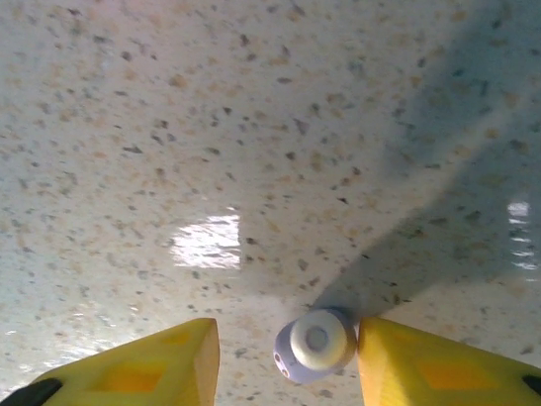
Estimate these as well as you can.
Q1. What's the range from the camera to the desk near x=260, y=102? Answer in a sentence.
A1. The depth at the desk near x=260, y=102 is 3 inches.

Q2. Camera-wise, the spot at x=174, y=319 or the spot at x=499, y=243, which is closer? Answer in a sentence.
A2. Of the spot at x=174, y=319 and the spot at x=499, y=243, the camera is closer to the spot at x=499, y=243.

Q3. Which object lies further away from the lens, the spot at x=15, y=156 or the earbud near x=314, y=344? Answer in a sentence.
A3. When the spot at x=15, y=156 and the earbud near x=314, y=344 are compared by camera distance, the farther is the spot at x=15, y=156.

